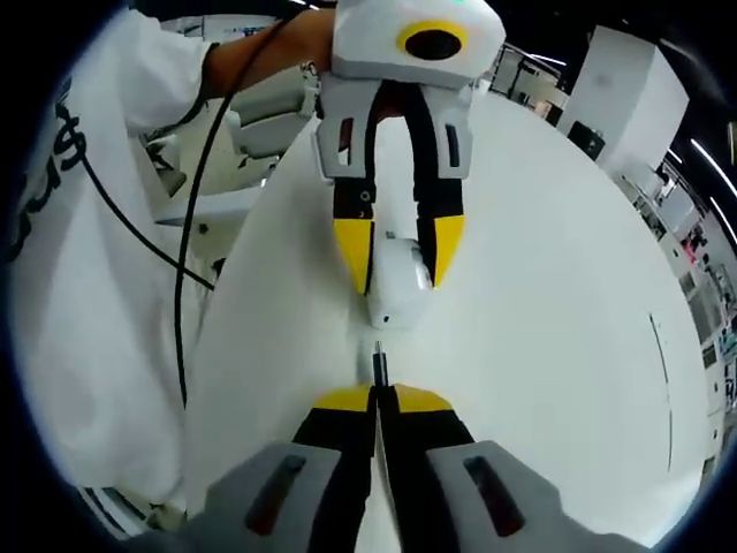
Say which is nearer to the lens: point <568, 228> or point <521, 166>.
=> point <568, 228>
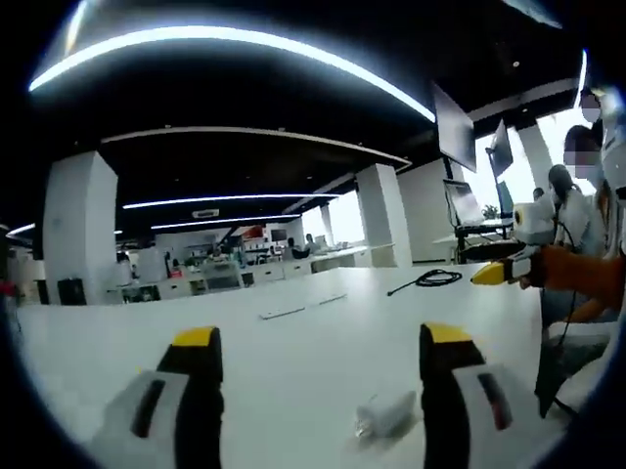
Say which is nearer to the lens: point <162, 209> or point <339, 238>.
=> point <162, 209>
